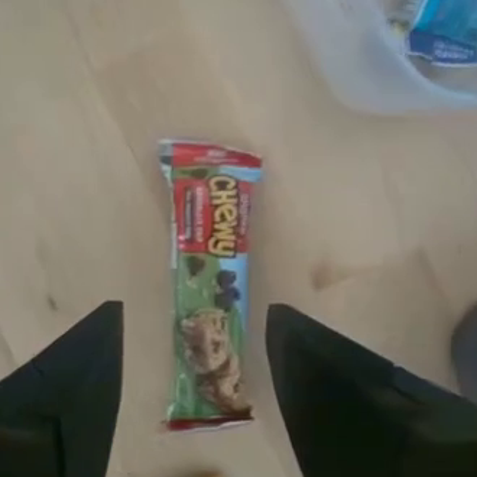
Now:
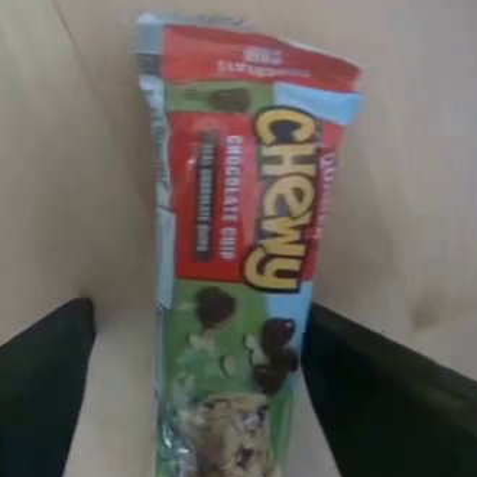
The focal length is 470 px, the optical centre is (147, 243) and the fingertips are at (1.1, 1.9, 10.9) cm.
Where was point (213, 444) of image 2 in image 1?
[199, 336]
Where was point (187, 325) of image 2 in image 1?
[183, 275]
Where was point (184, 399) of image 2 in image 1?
[184, 313]
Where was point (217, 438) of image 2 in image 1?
[201, 334]
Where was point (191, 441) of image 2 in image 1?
[188, 336]
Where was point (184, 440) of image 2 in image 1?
[186, 335]
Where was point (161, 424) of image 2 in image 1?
[175, 334]
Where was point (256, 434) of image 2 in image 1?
[221, 332]
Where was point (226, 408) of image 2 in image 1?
[205, 317]
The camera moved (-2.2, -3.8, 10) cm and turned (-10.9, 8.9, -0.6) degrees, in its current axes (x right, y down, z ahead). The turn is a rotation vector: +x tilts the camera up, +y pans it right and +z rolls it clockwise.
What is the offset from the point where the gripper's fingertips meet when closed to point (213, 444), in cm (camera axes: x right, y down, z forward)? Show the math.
In image 1: (199, 336)
Lens distortion: small
Without the rotation = (199, 336) rotated by (10.9, -8.9, 0.6) degrees = (125, 245)
Parallax in y = 245 - 444 = -199 px
Pixels from centre = 245 - 243 = 2 px
Depth = (focal length × move down - pixels from centre × move ahead) / parallax = (470 × (-3.8) - 2 × 10) / (-199) = (-1786 - 20) / (-199) = -1806 / (-199) = 9.1 cm
Right of the camera = (x - centre x) × depth / focal length = (213 - 147) × 9.1 / 470 = 1.3 cm
Down from the camera = (y - centre y) × depth / focal length = (444 - 243) × 9.1 / 470 = 3.9 cm
From the fingertips = (right, down, depth) - fingertips = (1.3, 3.9, 9.1) - (1.1, 1.9, 10.9) = (0.2, 2.0, -1.8) cm
If I closed now, would that point be between the fingertips? maybe
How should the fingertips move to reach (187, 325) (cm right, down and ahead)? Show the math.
In image 1: (183, 275)
Lens distortion: small
Without the rotation = (183, 275) rotated by (10.9, -8.9, 0.6) degrees = (110, 185)
Parallax in y = 185 - 325 = -140 px
Pixels from centre = 185 - 243 = -58 px
Depth = (focal length × move down - pixels from centre × move ahead) / parallax = (470 × (-3.8) - (-58) × 10) / (-140) = (-1786 - (-580)) / (-140) = -1206 / (-140) = 8.6 cm
Right of the camera = (x - centre x) × depth / focal length = (187 - 147) × 8.6 / 470 = 0.7 cm
Down from the camera = (y - centre y) × depth / focal length = (325 - 243) × 8.6 / 470 = 1.5 cm
From the fingertips = (right, down, depth) - fingertips = (0.7, 1.5, 8.6) - (1.1, 1.9, 10.9) = (-0.4, -0.4, -2.3) cm
If I closed now, would that point be between the fingertips? maybe
